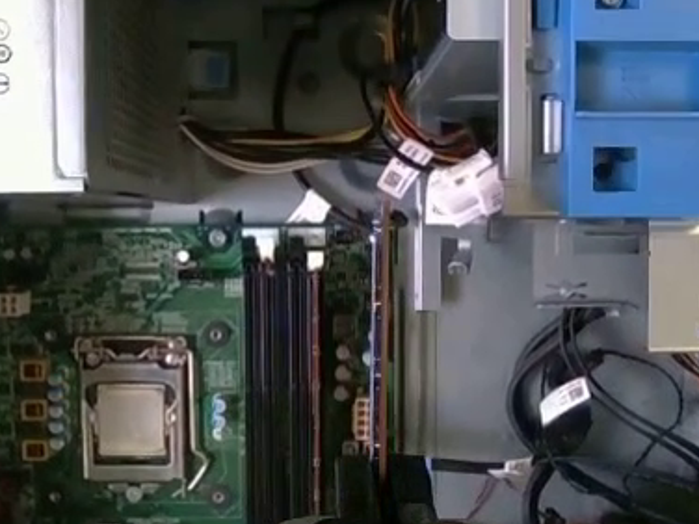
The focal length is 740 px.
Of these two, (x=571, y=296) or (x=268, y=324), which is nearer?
(x=571, y=296)

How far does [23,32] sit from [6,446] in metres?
0.220

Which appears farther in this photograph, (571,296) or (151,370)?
(151,370)

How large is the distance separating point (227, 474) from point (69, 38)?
21.8 cm

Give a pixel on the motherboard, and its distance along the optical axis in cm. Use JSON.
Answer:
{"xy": [8, 361], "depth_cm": 32.8}

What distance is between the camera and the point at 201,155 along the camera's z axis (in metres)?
0.335

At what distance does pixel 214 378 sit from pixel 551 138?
0.672ft

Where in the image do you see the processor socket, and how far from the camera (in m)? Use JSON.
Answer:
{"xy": [136, 430], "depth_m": 0.327}

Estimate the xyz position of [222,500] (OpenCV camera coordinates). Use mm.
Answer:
(-59, 110, 336)

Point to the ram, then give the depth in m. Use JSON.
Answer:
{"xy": [380, 361], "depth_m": 0.327}

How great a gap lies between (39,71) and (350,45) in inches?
7.12

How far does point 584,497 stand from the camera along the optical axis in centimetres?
34.2

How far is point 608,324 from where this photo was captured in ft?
1.160

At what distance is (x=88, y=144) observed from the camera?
186 millimetres

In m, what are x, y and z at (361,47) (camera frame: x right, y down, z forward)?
(0.005, -0.099, 0.338)

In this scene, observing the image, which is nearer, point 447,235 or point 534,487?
point 534,487

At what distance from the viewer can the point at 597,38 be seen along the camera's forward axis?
0.175 meters

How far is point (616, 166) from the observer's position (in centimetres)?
18.4

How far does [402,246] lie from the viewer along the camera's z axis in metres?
0.339

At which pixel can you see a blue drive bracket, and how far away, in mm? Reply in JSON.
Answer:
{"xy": [634, 39], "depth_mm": 176}

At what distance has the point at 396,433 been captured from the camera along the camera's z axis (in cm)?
34.9
